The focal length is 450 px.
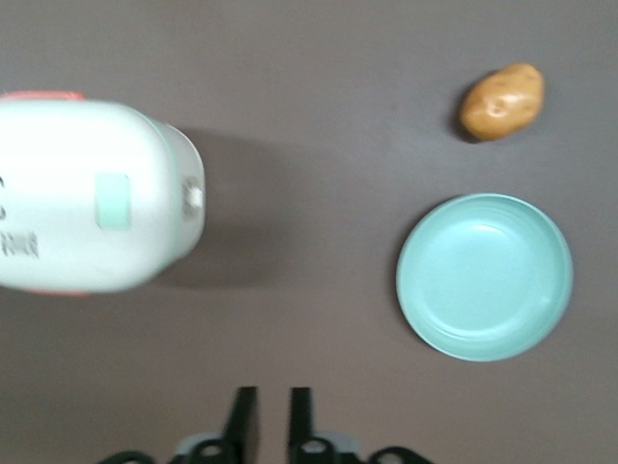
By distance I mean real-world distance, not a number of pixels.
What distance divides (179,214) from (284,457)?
1.183ft

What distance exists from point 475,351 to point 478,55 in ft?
1.134

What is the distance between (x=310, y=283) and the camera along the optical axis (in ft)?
1.810

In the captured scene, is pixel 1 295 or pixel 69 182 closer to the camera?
pixel 69 182

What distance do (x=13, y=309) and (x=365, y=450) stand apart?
19.03 inches

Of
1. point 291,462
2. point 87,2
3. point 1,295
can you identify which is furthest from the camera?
point 1,295

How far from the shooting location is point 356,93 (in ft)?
1.725

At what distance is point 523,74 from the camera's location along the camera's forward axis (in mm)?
474

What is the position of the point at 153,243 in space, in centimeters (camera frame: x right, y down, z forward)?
(-13.1, 1.0, 37.9)

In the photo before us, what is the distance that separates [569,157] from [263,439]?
509 millimetres

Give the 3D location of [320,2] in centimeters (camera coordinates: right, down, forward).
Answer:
(1.2, -25.8, 51.6)

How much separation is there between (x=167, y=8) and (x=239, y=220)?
254mm

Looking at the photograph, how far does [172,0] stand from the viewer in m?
0.518

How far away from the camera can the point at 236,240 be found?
0.548 meters

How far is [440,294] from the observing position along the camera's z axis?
1.770ft

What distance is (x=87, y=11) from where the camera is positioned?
1.708 feet

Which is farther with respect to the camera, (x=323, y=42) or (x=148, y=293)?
(x=148, y=293)

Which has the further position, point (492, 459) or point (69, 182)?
point (492, 459)

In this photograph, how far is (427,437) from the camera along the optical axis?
569 millimetres

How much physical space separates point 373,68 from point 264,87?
126 mm

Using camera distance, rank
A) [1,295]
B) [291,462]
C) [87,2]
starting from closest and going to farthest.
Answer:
1. [291,462]
2. [87,2]
3. [1,295]

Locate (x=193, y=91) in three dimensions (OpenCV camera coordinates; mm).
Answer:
(-135, -164, 529)

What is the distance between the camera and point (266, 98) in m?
0.528
